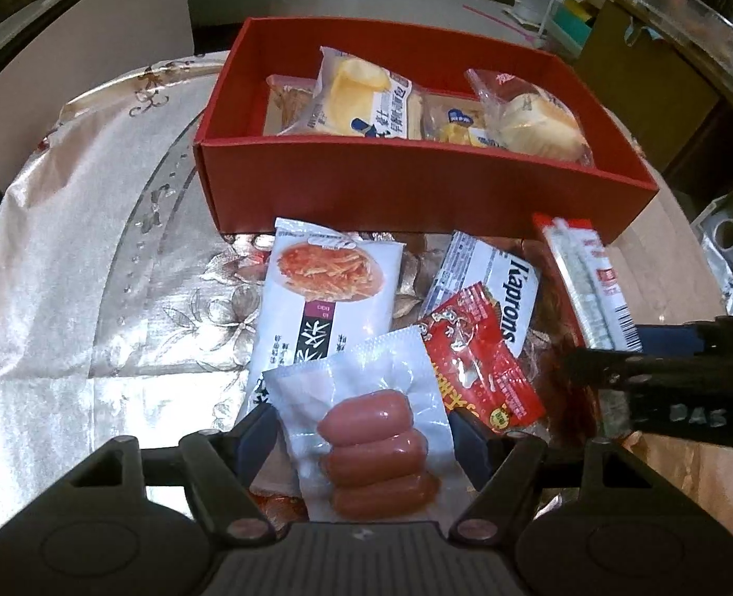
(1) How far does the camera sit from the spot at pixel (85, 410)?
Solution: 16.2 centimetres.
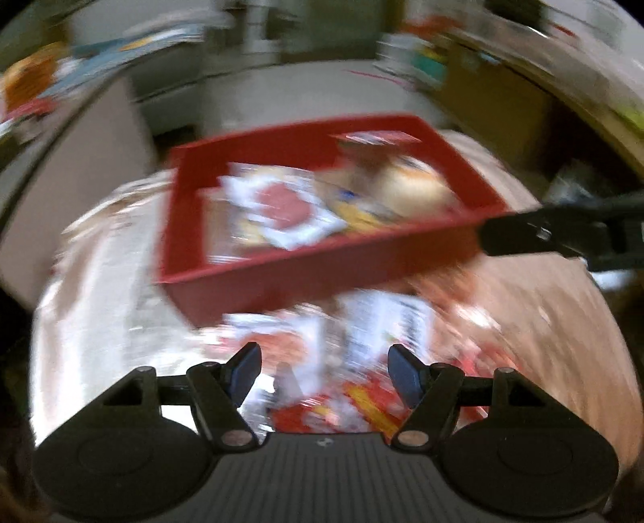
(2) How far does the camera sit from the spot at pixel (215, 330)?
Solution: 22.9 centimetres.
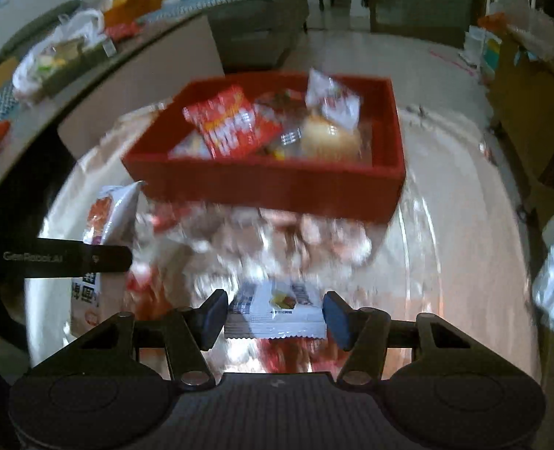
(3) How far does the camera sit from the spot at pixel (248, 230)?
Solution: 27.0 centimetres.
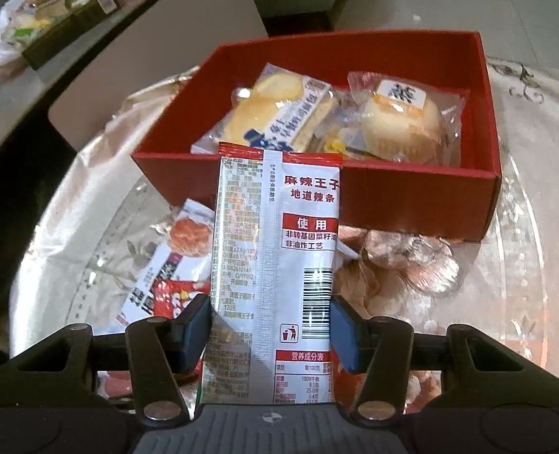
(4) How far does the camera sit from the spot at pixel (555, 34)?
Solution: 72.9 centimetres.
